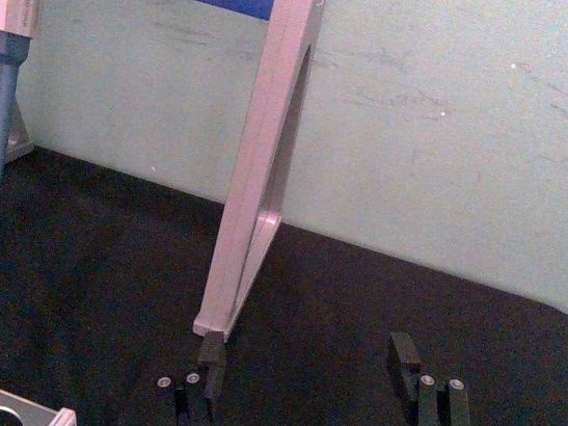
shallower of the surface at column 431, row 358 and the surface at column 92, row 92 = surface at column 431, row 358
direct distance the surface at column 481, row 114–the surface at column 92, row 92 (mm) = 372
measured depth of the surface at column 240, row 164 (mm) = 249
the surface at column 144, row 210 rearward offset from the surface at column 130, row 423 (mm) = 166
